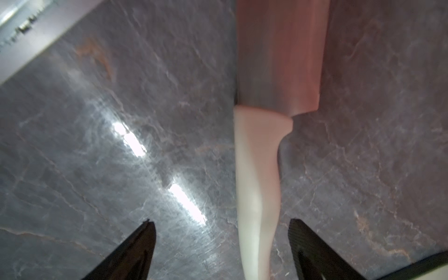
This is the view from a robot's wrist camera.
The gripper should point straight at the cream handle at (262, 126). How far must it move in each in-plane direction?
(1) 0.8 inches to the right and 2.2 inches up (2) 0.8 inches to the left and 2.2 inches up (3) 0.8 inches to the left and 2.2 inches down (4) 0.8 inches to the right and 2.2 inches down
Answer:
1
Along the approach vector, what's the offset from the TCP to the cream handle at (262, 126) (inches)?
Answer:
0.6 inches.
